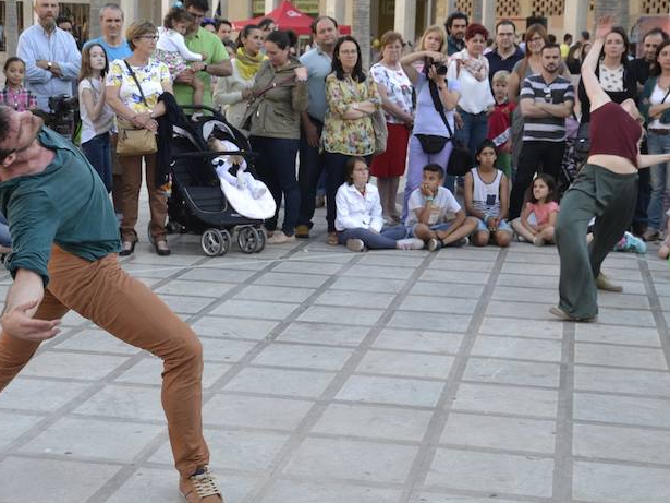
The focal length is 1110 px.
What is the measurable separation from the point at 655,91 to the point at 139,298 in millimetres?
7663

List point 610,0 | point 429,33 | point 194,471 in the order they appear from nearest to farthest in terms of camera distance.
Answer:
point 194,471
point 429,33
point 610,0

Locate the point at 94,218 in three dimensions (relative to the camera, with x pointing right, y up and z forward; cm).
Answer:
(-91, 12, 416)

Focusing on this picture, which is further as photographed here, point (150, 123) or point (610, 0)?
point (610, 0)

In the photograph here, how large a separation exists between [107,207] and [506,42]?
846 cm

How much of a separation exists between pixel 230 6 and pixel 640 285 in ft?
158

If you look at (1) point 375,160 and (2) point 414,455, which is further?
(1) point 375,160

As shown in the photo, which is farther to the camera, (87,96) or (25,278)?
(87,96)

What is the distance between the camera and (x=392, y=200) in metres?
11.4

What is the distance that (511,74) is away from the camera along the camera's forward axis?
11.4m

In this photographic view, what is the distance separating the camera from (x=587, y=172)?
25.8ft

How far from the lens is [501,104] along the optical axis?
11845mm

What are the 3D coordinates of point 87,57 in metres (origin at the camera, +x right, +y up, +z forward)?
(-2.11, 1.65, 9.33)

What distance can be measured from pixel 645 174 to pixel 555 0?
32.6 metres

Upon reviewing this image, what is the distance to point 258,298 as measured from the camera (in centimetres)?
798

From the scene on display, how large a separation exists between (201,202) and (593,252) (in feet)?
11.3

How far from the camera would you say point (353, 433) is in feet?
17.0

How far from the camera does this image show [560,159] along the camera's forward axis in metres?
10.9

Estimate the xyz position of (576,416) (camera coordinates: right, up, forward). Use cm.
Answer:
(121, -82, 558)

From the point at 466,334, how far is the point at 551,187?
379 centimetres

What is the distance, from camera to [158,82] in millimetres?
9415

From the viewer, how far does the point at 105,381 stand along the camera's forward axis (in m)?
5.87

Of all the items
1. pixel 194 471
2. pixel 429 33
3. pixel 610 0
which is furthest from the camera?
pixel 610 0
